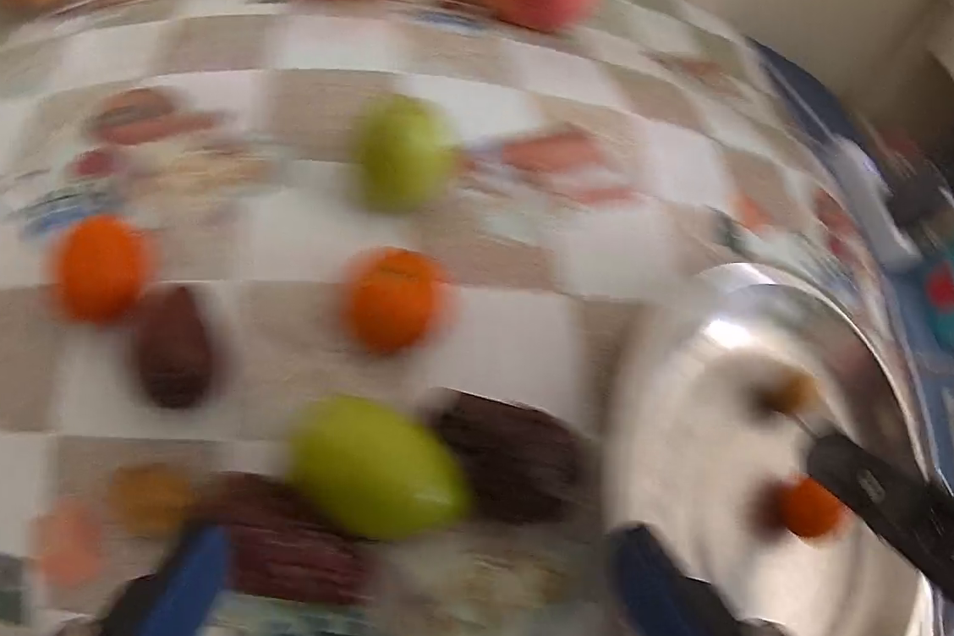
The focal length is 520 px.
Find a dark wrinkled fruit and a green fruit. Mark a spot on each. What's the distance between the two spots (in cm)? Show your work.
Dark wrinkled fruit: at (522, 460), depth ≈ 15.0 cm
Green fruit: at (381, 475), depth ≈ 14.0 cm
Gap in the image plane ≈ 4.1 cm
Depth gap = 15.0 − 14.0 = 1.0 cm
Straight-line distance = √(gap in the image plane² + depth gap²) = √(4.1² + 1.0²) = 4.2 cm
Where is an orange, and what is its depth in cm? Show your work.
Location: (395, 292)
Edges: (383, 353), (404, 250)
Size in the image = √((404 − 383)² + (353 − 250)²) = 105 px
Physical size ≈ 3.6 cm
Depth = focal length × physical size ÷ size in the image = 520 × 3.6 ÷ 105 = 17.8 cm
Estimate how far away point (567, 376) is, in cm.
19.8
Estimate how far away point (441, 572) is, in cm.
16.4
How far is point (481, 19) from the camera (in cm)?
27.7
